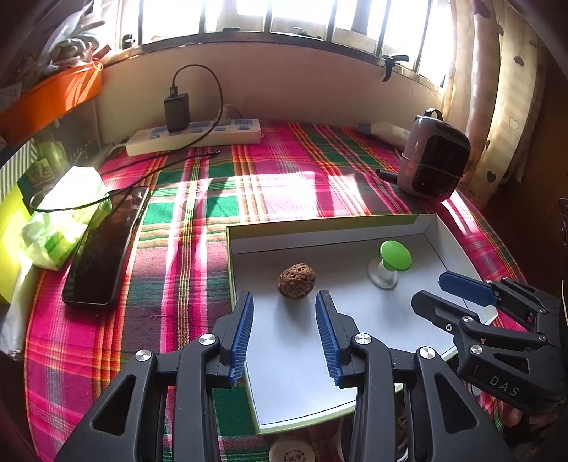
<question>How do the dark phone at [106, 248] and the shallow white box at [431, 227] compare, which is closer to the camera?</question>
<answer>The dark phone</answer>
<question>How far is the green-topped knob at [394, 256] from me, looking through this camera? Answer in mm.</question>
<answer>Approx. 173 millimetres</answer>
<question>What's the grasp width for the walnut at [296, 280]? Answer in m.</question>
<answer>Approx. 0.029 metres</answer>
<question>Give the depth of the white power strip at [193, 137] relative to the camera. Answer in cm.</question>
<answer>Approx. 32.4 centimetres</answer>
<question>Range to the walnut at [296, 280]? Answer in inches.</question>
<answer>Approx. 6.0 inches</answer>
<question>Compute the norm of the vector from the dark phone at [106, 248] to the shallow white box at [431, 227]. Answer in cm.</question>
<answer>Approx. 37.7 centimetres</answer>
